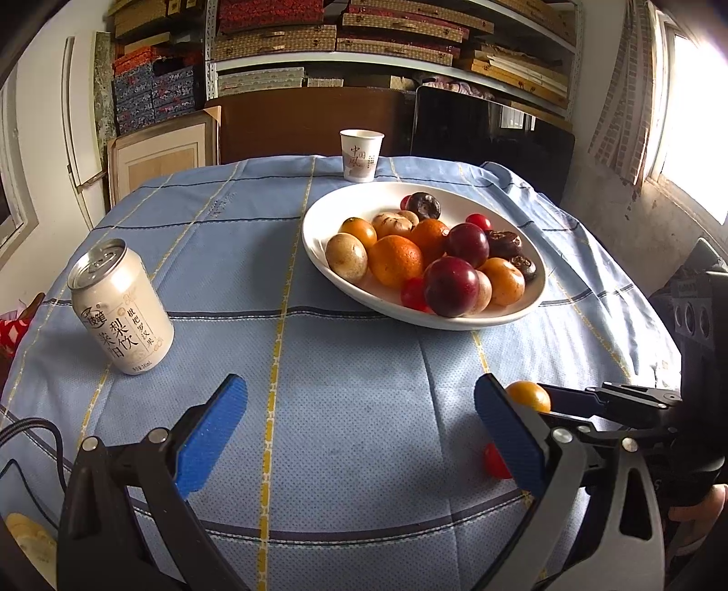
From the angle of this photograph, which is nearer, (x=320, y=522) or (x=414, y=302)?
(x=320, y=522)

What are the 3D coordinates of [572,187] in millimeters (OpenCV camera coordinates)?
(1244, -656, 1194)

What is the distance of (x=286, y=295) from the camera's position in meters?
0.234

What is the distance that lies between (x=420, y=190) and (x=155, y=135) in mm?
1282

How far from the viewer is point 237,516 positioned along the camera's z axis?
0.357 ft

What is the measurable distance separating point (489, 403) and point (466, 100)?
1309 millimetres

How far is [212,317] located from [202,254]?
101mm

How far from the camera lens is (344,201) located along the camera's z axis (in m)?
0.317

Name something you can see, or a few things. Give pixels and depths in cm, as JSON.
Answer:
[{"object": "paper cup", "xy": [361, 156], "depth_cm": 40.7}, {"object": "bowl", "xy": [319, 214], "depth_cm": 28.2}, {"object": "drink can", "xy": [122, 309], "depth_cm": 12.8}]

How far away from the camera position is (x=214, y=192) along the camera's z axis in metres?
0.399

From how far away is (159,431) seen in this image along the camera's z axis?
0.211 feet

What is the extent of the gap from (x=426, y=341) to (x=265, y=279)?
0.153m

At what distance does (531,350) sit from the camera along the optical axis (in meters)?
0.211

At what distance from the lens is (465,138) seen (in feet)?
3.446

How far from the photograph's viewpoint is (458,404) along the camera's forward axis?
0.173 m

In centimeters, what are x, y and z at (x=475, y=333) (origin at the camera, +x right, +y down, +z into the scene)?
(9.6, 2.8, 21.9)

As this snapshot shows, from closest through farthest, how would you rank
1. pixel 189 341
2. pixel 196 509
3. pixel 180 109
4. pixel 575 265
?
pixel 196 509 < pixel 189 341 < pixel 575 265 < pixel 180 109

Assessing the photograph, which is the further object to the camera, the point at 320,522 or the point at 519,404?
the point at 320,522
